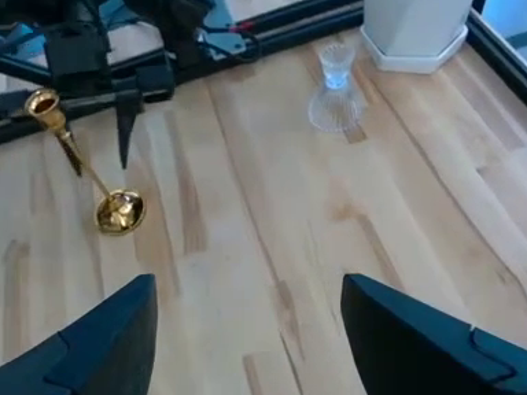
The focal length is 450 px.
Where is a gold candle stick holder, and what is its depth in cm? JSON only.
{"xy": [120, 211], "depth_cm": 55.8}
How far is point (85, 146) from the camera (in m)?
0.636
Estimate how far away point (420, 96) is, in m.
0.562
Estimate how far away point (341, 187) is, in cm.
51.8
